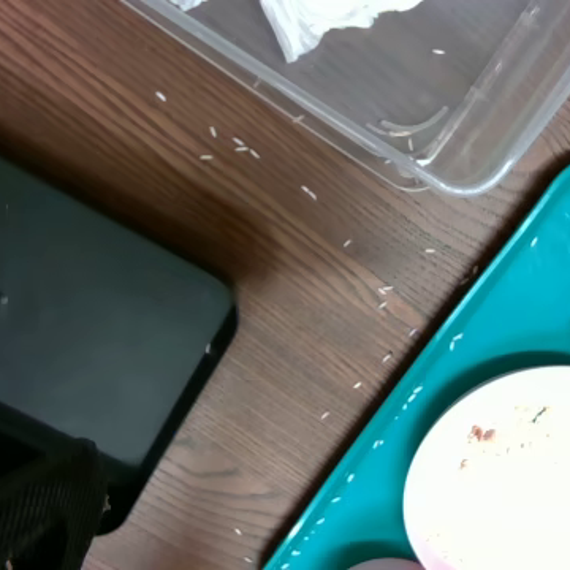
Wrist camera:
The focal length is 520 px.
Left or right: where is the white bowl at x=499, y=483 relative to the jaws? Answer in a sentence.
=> To reach the white bowl at x=499, y=483, the hand has to go right.
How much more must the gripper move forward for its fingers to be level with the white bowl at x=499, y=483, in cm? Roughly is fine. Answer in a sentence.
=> The fingertips would draw even with the white bowl at x=499, y=483 after a forward move of 18 cm.
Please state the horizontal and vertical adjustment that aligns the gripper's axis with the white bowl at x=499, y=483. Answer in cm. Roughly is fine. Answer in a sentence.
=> Move the gripper 10 cm to the right and 20 cm down.
